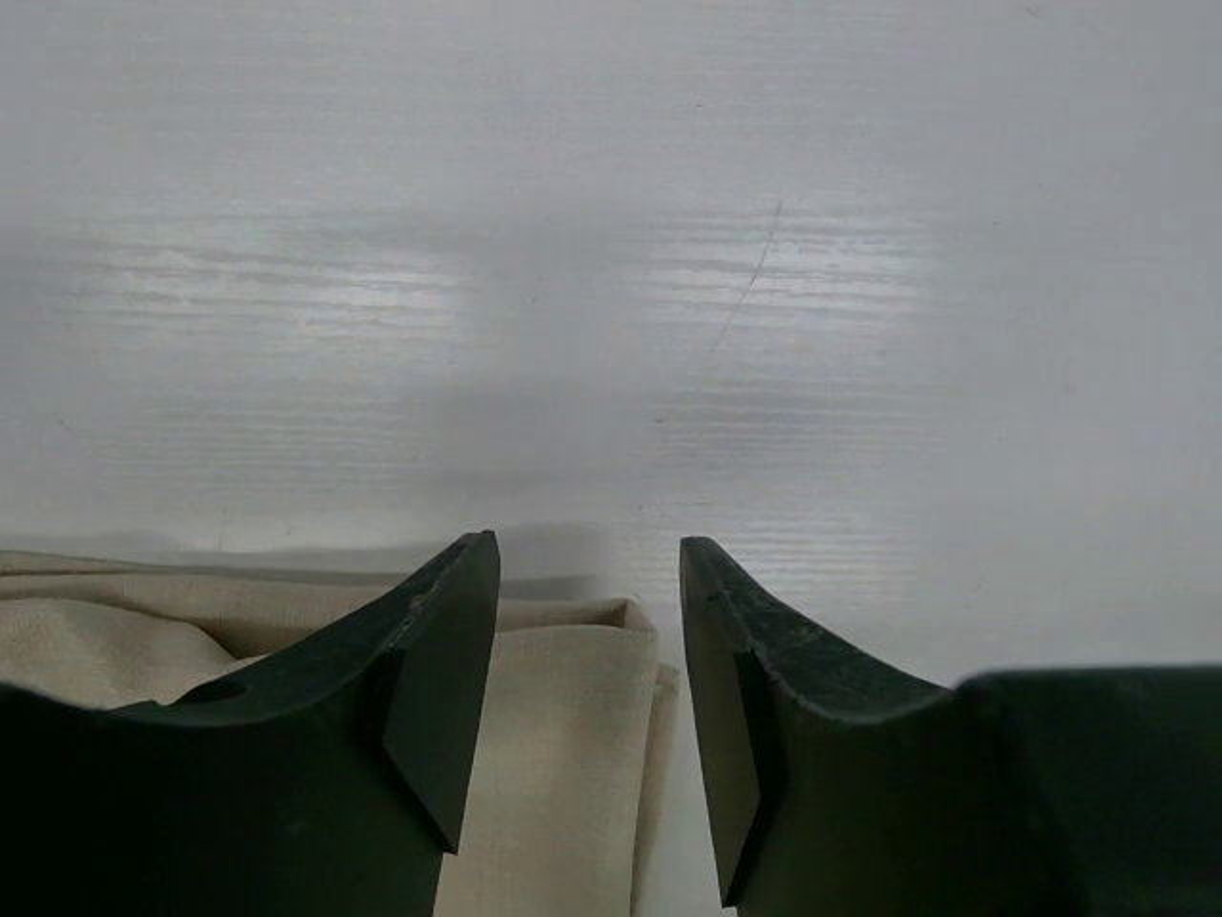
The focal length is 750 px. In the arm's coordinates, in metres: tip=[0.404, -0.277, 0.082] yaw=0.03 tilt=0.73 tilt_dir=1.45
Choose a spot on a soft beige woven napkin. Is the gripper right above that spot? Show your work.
Soft beige woven napkin: at (96, 631)
Going straight down, the gripper lands at: (565, 488)
Gap right in the image: about -0.127 m
Gap up in the image: about -0.034 m
Image right, in the arm's axes = (cos(yaw), sin(yaw)) = (cos(0.03), sin(0.03)) = (1.000, 0.030)
Image up, in the arm's axes = (-sin(yaw), cos(yaw)) = (-0.030, 1.000)
Move = gap right * image right + gap up * image up = -0.127 * (1.000, 0.030) + (-0.034) * (-0.030, 1.000) = (-0.126, -0.038) m
New position = tip + move = (0.404, -0.277) + (-0.126, -0.038) = (0.278, -0.315) m
Length of the move = sqrt((-0.126)^2 + (-0.038)^2) = 0.132 m
Lined up (within 0.02 m)? 0.132 >= 0.02, so no
